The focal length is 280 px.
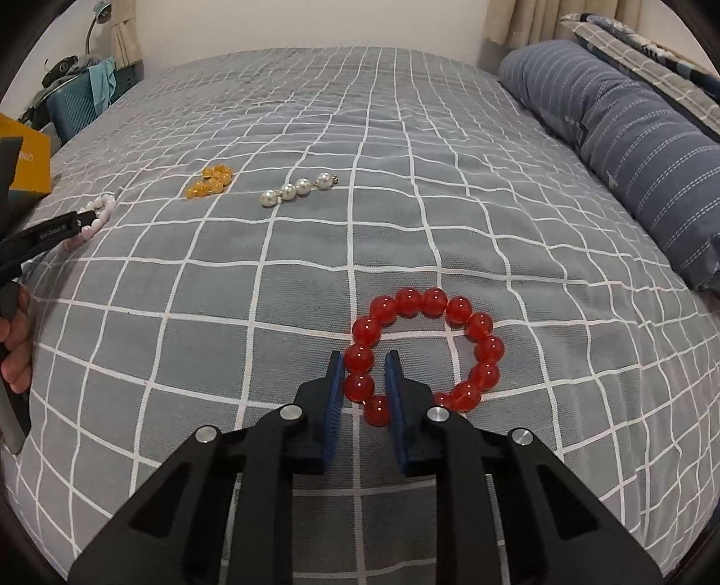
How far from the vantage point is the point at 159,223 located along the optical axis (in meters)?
0.155

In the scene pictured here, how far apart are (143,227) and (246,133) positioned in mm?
193

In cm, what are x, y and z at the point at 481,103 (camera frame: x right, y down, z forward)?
(27.9, -46.5, 51.9)

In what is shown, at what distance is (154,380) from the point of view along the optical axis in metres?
0.097

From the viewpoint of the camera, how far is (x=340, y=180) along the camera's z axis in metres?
0.197

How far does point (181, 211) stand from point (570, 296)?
0.282m

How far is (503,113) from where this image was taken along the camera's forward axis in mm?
504

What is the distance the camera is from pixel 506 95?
59.7cm

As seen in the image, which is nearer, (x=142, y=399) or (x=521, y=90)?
(x=142, y=399)

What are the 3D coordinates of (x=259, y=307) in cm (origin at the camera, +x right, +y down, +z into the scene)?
(-5.2, 0.7, 12.7)

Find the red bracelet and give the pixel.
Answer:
(428,353)

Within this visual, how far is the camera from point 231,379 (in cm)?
10.6

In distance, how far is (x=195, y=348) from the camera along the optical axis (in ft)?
0.360

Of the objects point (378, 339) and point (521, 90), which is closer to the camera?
point (378, 339)

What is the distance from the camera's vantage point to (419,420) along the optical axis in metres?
0.077

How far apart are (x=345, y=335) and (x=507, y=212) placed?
165 millimetres

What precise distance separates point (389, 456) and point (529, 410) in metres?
0.071

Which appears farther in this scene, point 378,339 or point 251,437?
point 378,339
